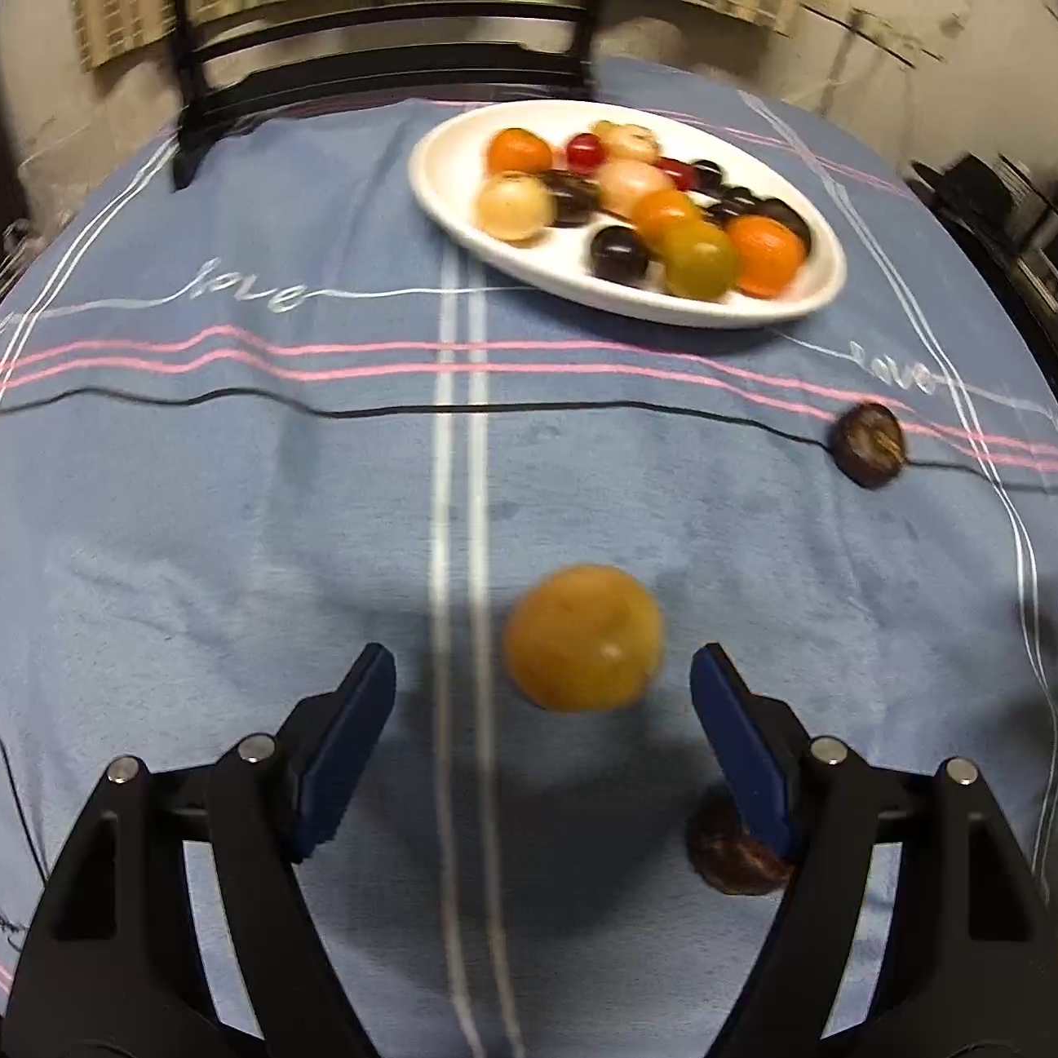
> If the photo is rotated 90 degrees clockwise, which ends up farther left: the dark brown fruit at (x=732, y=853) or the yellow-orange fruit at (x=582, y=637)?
The dark brown fruit
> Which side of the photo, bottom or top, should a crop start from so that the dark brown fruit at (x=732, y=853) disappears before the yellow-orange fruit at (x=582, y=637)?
Bottom
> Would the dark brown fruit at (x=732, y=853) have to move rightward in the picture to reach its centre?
No
